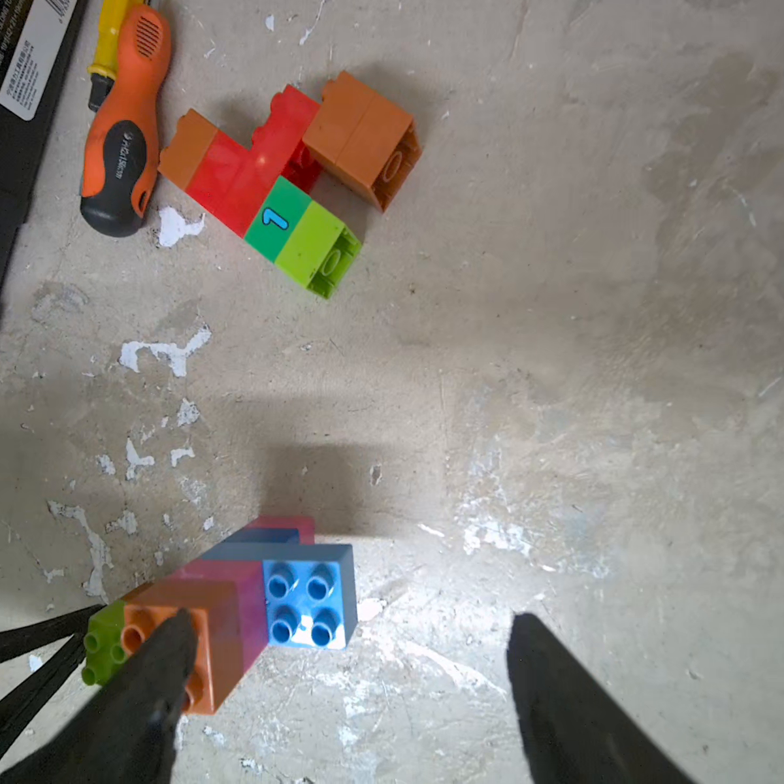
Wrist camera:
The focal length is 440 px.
To make the screwdriver located at column 125, row 129 bump the lego located at column 359, row 136 by a sideways shove, should the shove go rightward or leftward, as the camera sees it?

Rightward.

With pixel columns counted from the left edge, is the centre column minus the screwdriver located at column 125, row 129's column negative or positive?

Positive.

